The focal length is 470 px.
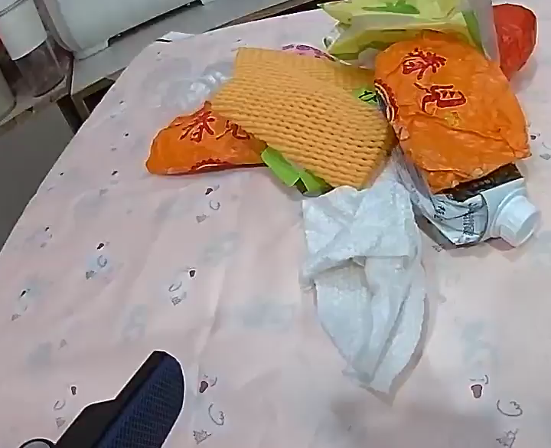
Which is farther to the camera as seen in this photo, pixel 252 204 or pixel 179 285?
pixel 252 204

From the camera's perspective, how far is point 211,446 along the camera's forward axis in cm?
23.4

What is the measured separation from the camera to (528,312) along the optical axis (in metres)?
0.228

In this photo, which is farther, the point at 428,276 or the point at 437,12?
the point at 437,12

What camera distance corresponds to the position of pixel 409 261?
0.251m

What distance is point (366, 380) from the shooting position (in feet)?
0.736

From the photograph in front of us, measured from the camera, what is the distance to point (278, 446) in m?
0.224

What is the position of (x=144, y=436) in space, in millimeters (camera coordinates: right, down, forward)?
(-30, 45, 93)

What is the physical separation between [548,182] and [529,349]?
133 millimetres

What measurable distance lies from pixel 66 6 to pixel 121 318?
2.163 feet

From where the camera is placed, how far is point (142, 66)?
25.40 inches

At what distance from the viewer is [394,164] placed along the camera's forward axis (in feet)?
1.028

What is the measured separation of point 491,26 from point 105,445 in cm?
37.2

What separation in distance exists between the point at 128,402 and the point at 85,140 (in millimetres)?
507

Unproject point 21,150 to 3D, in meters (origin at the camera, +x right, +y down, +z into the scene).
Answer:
(-0.464, -0.125, 0.752)

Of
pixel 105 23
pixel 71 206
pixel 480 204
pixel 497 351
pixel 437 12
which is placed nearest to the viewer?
pixel 497 351

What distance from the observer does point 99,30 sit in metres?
0.785

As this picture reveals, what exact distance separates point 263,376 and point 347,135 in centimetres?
16.6

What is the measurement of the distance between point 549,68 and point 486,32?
115mm

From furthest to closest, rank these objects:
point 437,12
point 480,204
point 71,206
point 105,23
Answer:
point 105,23 > point 71,206 > point 437,12 > point 480,204

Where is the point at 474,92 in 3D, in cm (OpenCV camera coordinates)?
(13.0, -8.8, 28.4)

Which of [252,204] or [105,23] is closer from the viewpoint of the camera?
[252,204]

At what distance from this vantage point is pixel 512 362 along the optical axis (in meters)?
0.211
